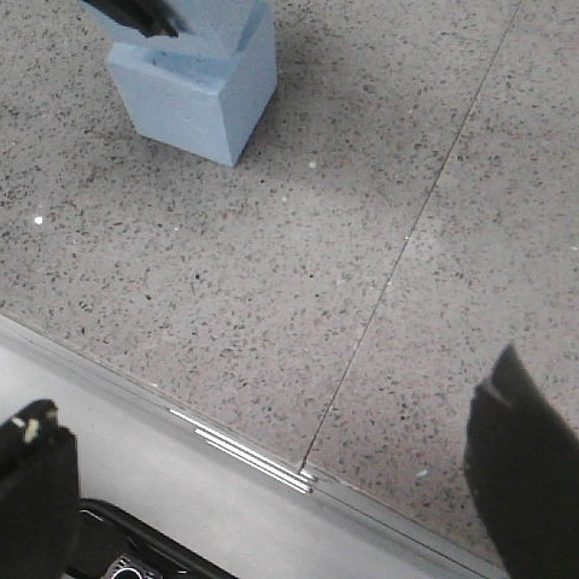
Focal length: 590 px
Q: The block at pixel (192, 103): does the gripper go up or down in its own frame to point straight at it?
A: up
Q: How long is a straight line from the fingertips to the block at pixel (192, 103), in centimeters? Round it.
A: 20 cm
